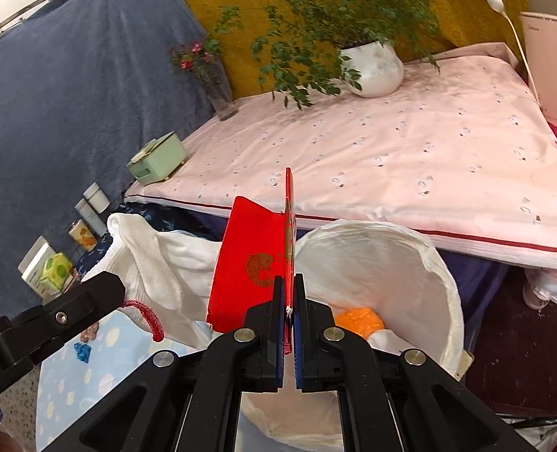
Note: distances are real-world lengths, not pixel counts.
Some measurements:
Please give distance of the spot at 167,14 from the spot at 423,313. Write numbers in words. One thousand three hundred ninety-four millimetres.
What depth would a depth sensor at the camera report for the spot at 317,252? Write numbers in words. Three hundred thirty-two millimetres.
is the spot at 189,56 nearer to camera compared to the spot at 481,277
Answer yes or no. No.
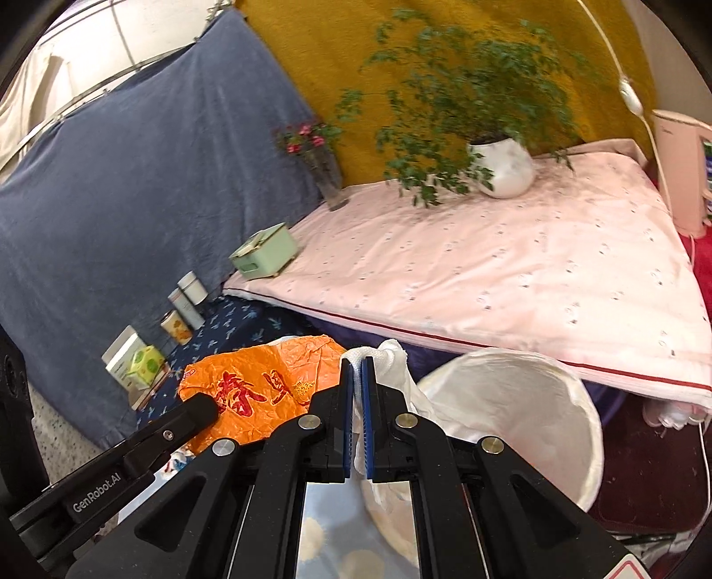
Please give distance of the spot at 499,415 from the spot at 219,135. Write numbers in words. One thousand three hundred three millimetres.
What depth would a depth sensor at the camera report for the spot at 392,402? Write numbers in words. Ninety-six millimetres.
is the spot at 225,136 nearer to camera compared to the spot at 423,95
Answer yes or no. No.
